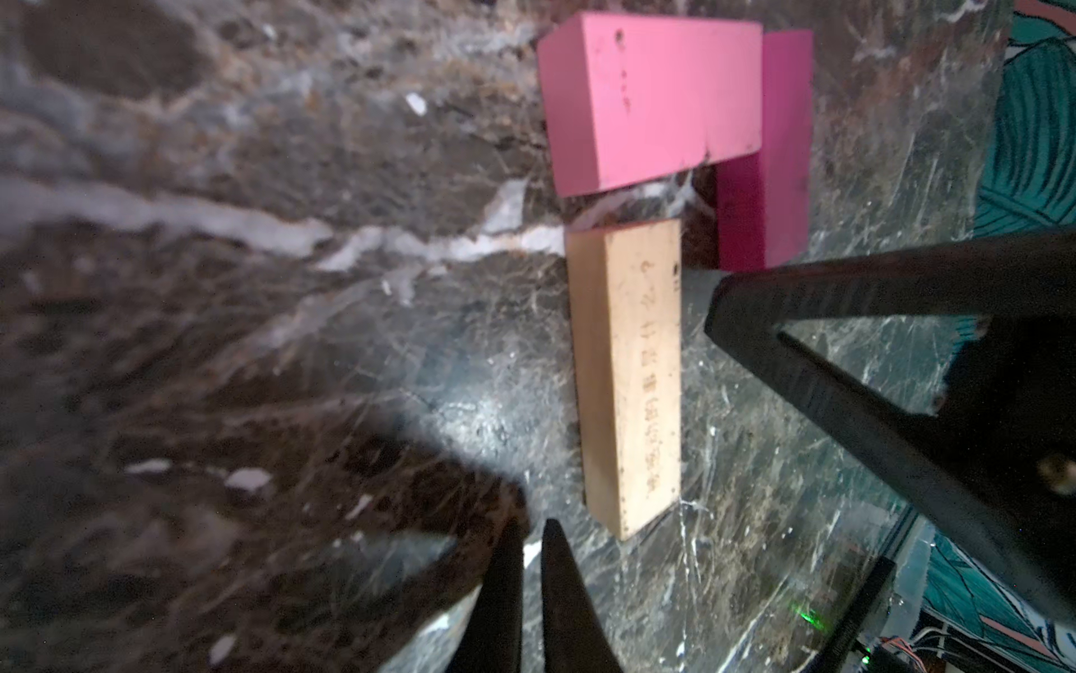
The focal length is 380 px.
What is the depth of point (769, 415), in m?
0.168
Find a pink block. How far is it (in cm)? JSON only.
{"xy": [652, 85], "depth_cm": 7.7}
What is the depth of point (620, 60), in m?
0.072
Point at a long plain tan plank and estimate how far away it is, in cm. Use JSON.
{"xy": [622, 260], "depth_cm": 8.2}
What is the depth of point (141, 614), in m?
0.058
